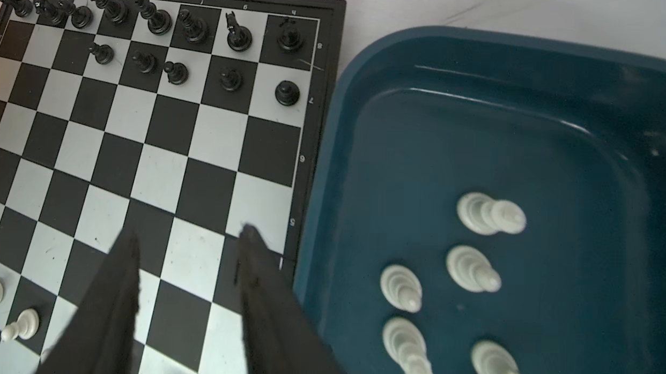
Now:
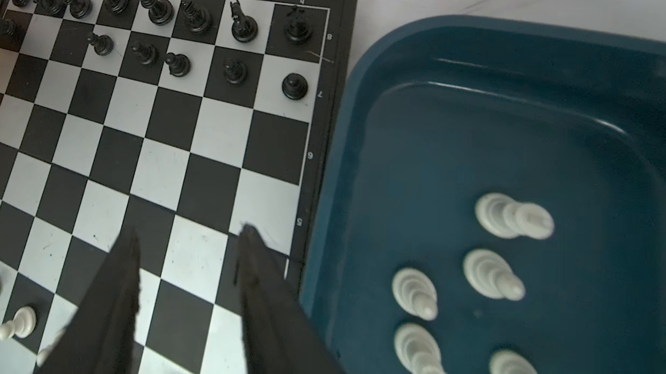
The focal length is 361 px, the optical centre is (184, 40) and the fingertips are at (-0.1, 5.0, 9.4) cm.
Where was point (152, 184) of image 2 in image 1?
[151, 188]
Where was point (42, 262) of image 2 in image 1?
[45, 265]
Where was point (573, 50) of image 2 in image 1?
[540, 58]
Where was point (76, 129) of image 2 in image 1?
[77, 136]
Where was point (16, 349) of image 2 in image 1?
[19, 350]
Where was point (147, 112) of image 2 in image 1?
[146, 119]
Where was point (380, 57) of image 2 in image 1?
[366, 65]
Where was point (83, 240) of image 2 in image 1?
[85, 243]
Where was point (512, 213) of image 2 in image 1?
[489, 210]
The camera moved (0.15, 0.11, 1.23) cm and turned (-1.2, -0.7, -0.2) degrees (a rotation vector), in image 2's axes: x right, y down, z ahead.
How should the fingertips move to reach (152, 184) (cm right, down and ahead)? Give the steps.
Same point in image 1: (151, 188)
Lens distortion: small
With the camera's turn undone = (151, 188) rotated by (1.2, 0.7, 0.2) degrees = (155, 179)
Parallax in y = 179 − 184 = -5 px, too small to triangulate
Depth ≈ 24.4 cm
Right of the camera ≈ -2.2 cm
Down from the camera ≈ 9.2 cm
Offset = (right, down, depth) − fingertips = (-2.2, 9.2, 24.4) − (-0.1, 5.0, 9.4) = (-2.1, 4.2, 15.0) cm
Would closing now pinch that exact spot? no
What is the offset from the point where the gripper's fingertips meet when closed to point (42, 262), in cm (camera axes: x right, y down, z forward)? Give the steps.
Same point in image 1: (45, 265)
Lens distortion: small
With the camera's turn undone = (45, 265) rotated by (1.2, 0.7, 0.2) degrees = (51, 253)
Parallax in x = 51 − 42 = 9 px, too small to triangulate
Depth ≈ 25.4 cm
Right of the camera ≈ -10.0 cm
Down from the camera ≈ 14.7 cm
Offset = (right, down, depth) − fingertips = (-10.0, 14.7, 25.4) − (-0.1, 5.0, 9.4) = (-9.9, 9.7, 16.0) cm
Would closing now pinch that exact spot? no
